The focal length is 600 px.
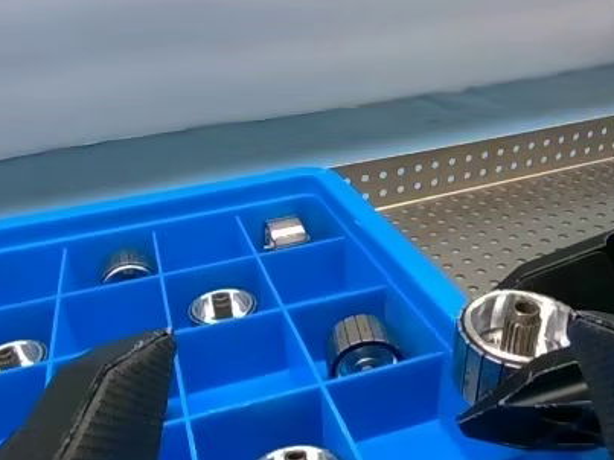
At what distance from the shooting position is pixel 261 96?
648 mm

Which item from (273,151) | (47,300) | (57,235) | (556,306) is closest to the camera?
(556,306)

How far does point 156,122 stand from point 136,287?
35.8cm

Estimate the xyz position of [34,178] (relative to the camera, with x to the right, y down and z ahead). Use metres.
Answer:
(-0.241, -0.045, 0.538)

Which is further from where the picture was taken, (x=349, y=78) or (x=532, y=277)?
(x=349, y=78)

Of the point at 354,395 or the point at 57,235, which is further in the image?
the point at 57,235

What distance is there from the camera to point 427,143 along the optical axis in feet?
1.866

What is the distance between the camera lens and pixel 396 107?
666 millimetres

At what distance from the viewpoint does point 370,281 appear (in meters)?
0.292

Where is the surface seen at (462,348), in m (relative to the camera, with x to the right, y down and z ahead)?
(0.044, 0.033, 0.168)

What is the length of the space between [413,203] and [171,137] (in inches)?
10.63

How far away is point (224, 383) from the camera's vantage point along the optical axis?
0.276 meters

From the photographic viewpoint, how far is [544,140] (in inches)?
19.47

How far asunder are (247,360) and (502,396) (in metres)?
0.156

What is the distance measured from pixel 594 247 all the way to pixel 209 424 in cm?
14.4

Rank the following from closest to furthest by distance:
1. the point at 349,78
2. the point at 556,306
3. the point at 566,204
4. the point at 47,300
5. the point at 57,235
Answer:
the point at 556,306, the point at 47,300, the point at 57,235, the point at 566,204, the point at 349,78

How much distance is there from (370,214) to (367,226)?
0.049 ft

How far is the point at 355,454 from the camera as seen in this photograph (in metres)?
0.189

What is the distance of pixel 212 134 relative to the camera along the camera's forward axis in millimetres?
613

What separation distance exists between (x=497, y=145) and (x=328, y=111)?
22.7 centimetres

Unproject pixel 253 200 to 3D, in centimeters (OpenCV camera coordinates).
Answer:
(-3.2, -1.7, 36.7)

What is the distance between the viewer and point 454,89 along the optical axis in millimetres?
720

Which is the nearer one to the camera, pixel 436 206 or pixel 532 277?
pixel 532 277
